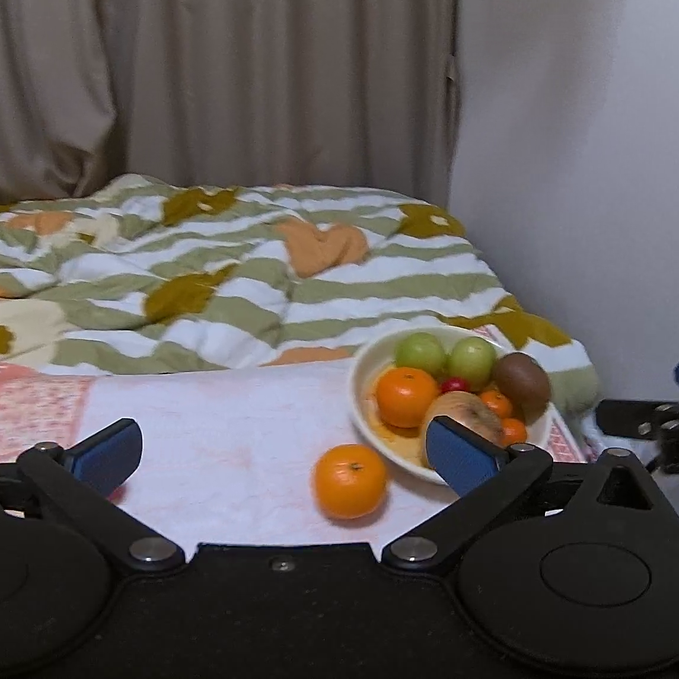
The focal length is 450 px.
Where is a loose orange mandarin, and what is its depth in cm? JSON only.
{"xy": [348, 479], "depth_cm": 30.4}
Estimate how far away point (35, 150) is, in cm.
121.3
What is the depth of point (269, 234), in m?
1.006
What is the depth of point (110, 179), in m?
1.381
